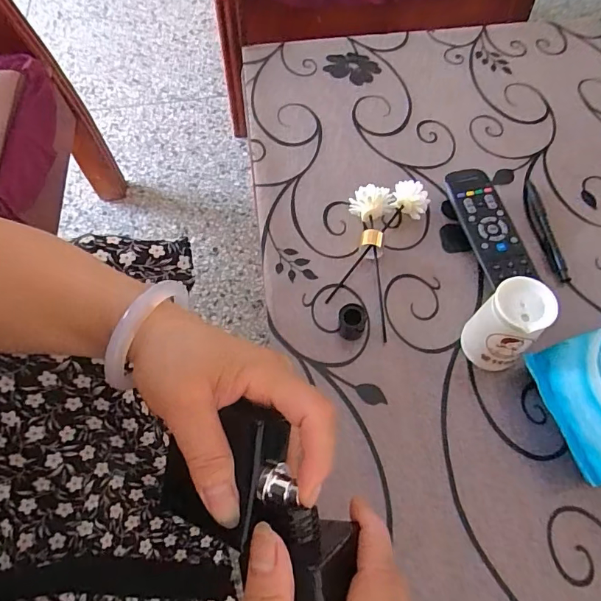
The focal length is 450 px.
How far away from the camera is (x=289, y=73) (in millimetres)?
620

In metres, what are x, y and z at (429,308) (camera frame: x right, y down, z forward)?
(0.123, 0.008, 0.428)

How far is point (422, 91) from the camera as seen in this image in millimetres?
590

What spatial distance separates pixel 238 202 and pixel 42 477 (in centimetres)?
78.5

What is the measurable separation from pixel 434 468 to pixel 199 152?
98.7cm

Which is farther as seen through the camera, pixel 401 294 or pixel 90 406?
pixel 401 294

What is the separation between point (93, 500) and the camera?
14.78 inches

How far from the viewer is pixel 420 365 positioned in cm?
40.0

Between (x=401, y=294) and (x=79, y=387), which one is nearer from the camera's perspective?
(x=79, y=387)

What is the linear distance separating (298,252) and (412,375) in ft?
0.554

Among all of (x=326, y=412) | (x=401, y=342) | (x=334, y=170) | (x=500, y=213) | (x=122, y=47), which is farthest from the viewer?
(x=122, y=47)

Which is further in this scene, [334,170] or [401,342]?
[334,170]

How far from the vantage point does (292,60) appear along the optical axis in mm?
628

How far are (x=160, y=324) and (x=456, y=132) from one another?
1.520 ft

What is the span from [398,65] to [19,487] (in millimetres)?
649

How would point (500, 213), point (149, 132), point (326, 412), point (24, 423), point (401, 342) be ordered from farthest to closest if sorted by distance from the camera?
point (149, 132) > point (500, 213) > point (401, 342) > point (24, 423) > point (326, 412)

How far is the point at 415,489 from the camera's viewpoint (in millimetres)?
347

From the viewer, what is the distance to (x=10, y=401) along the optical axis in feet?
1.067

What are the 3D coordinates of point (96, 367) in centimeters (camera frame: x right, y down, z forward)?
(-15.6, 5.2, 34.2)

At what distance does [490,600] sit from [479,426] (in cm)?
12.2

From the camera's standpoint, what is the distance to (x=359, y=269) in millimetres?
451

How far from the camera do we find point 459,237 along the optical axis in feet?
1.535

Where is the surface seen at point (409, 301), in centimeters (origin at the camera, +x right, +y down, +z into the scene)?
(10.6, 0.1, 43.3)
